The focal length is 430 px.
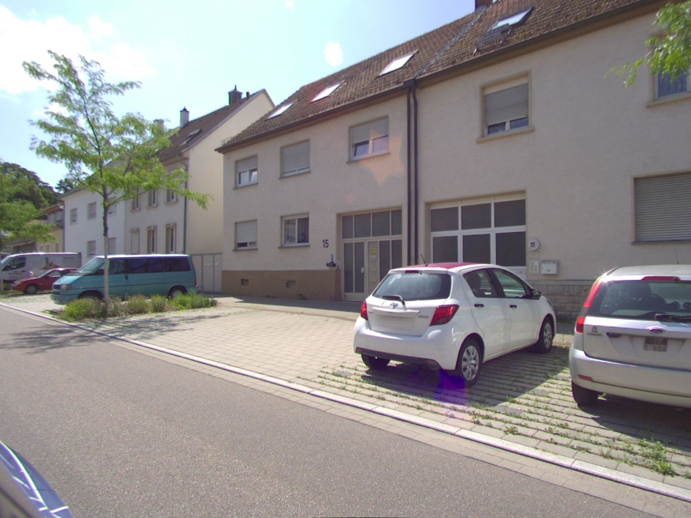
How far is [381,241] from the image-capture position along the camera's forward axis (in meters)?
14.8

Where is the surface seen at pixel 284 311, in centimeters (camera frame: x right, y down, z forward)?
(-197, 164, 1411)

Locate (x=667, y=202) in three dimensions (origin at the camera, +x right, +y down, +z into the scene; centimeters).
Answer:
(713, -121, 921)

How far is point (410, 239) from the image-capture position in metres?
13.5

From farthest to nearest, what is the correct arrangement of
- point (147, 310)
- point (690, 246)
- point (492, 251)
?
point (147, 310)
point (492, 251)
point (690, 246)

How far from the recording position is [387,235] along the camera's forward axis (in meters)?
14.6

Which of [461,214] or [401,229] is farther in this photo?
[401,229]

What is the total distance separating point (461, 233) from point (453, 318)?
26.3 feet

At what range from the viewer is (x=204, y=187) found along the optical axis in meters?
24.5

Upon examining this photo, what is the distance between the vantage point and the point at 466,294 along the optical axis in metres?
5.31

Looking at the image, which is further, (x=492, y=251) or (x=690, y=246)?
(x=492, y=251)

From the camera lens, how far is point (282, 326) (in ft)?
34.8

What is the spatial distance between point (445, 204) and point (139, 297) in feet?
36.8

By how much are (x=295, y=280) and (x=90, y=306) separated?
696cm

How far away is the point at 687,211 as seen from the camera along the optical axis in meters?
8.92

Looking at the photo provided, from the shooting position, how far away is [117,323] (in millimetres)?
12037

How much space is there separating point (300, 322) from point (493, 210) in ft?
20.3

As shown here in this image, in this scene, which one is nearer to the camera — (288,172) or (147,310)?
(147,310)

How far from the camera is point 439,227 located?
1346 centimetres

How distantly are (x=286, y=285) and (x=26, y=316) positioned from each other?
872 centimetres

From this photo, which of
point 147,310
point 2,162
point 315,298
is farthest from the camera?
point 2,162

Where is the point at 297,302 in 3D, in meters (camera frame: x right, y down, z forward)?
(-1.83, 1.64, 16.85)

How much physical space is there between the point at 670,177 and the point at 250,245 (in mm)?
16111
